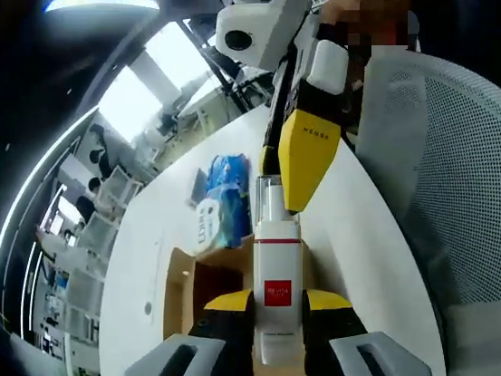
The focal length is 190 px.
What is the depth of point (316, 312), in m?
0.082
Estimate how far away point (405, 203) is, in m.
0.247
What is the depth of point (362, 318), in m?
0.197
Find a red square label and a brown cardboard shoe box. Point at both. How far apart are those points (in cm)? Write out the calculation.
Red square label: at (277, 290), depth ≈ 10.0 cm
Brown cardboard shoe box: at (197, 279), depth ≈ 24.7 cm
Gap in the image plane ≈ 12.4 cm
Depth gap = 24.7 - 10.0 = 14.7 cm
Distance = sqrt(gap in the image plane^2 + depth gap^2) = sqrt(12.4^2 + 14.7^2) = 19.2 cm
